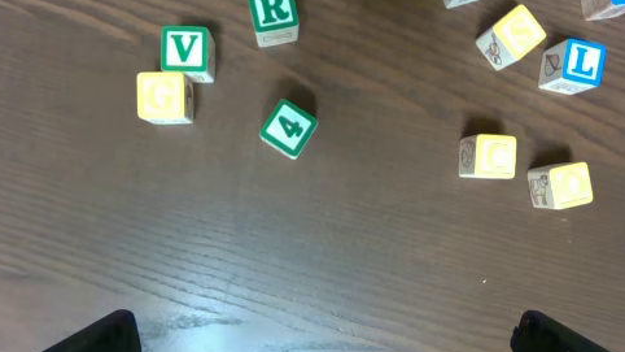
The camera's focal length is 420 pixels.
[INFO] the green-lettered block seen at (289,126) grip opening (cm): 2.9
